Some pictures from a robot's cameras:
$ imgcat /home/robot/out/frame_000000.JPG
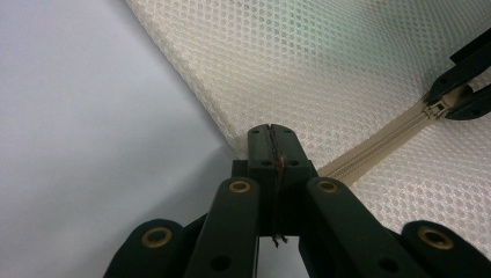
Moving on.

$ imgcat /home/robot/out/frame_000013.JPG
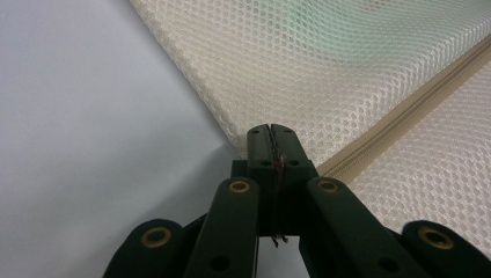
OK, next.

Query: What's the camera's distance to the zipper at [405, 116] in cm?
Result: Maybe 12.8 cm.
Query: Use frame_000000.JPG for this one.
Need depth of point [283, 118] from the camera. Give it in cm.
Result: Approximately 12.2 cm.
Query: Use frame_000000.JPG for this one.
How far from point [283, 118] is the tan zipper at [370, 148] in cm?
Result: roughly 4.2 cm
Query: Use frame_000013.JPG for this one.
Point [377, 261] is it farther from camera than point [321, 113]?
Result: no
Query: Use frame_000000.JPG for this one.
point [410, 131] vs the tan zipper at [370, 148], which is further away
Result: That would be point [410, 131].
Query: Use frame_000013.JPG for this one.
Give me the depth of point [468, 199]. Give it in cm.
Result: Roughly 11.0 cm.
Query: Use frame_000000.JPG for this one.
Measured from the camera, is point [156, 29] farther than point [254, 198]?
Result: yes
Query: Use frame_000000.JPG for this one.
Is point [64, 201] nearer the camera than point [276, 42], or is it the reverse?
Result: That would be point [64, 201].
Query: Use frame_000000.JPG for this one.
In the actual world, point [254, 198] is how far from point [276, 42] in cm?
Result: roughly 10.5 cm
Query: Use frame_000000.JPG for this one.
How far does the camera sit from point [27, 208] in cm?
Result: Roughly 9.2 cm.
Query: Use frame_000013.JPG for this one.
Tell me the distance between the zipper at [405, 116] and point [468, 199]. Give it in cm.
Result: Estimated: 4.5 cm.
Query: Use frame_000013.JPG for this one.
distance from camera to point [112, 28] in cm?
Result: The camera is 13.0 cm from point [112, 28].
